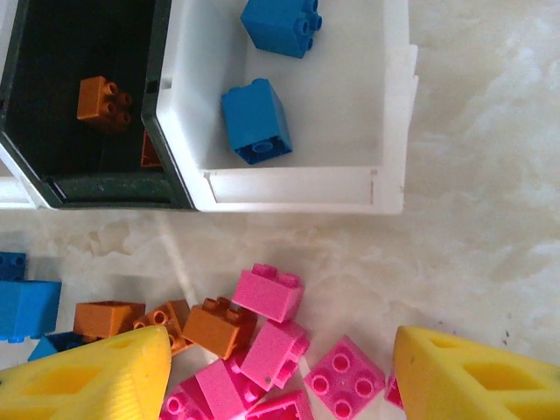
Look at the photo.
Which horizontal and vertical shift centers the end effector on the pink lego at pixel (x=345, y=380) (cm)?
3.4 cm right, 8.5 cm down
remaining end effector advance to the pink lego at pixel (x=345, y=380) (cm)?
5.6 cm
How far does the TCP still need to travel forward to reach the level of the orange-brown brick at pixel (x=222, y=328) (cm)?
7.7 cm
State whether the orange-brown brick at pixel (x=222, y=328) appears left or right of the gripper.
left
Tell me the horizontal and vertical moves to align the end effector with the pink brick at pixel (x=276, y=350). Answer in cm.
0.2 cm left, 7.2 cm down
In the end effector frame, what up/down move lines me up with the blue brick at pixel (x=281, y=26) (cm)?
8.5 cm up
Would moving the gripper 7 cm in its pointing direction leave it still before the blue brick at pixel (x=281, y=26)?
yes
